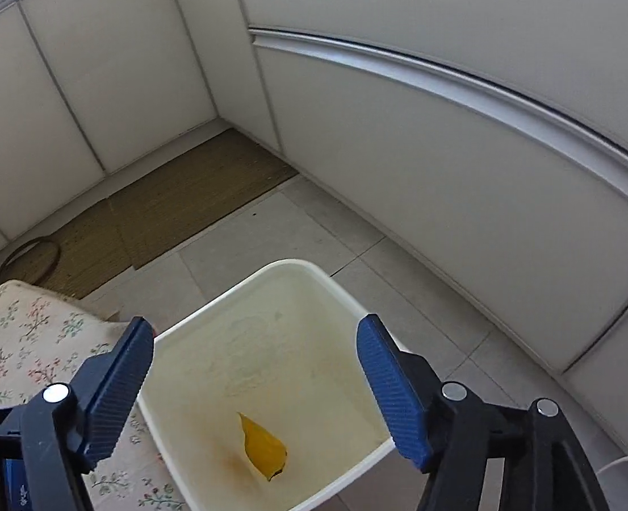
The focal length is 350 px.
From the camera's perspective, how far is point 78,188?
882mm

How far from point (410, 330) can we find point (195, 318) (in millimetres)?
392

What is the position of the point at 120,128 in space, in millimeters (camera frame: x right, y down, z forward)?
(-562, -375, 867)

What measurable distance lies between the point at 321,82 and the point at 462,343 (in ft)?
1.628

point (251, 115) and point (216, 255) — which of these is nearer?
point (216, 255)

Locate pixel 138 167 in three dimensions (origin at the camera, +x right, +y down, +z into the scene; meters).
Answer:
(-0.557, -0.280, 0.995)

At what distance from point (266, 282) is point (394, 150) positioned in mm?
269

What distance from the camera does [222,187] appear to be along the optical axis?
92.7 centimetres

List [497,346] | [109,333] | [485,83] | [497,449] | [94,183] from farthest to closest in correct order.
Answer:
[94,183]
[497,346]
[109,333]
[485,83]
[497,449]

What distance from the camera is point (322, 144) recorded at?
2.109ft

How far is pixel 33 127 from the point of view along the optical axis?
0.686m

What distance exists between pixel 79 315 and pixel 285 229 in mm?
502

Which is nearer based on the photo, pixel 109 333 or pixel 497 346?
pixel 109 333

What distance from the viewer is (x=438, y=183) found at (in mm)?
448

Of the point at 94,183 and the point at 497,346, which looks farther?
the point at 94,183

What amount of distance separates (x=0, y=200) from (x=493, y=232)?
47.09 inches

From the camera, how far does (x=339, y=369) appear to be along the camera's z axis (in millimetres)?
486

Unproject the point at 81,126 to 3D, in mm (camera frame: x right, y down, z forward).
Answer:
(-650, -366, 784)

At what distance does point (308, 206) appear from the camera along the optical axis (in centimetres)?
83.4

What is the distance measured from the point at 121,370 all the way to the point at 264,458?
0.431 m

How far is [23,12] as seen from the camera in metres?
0.484

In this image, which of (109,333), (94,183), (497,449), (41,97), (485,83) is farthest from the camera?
(94,183)

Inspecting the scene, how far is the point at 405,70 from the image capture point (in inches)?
14.68
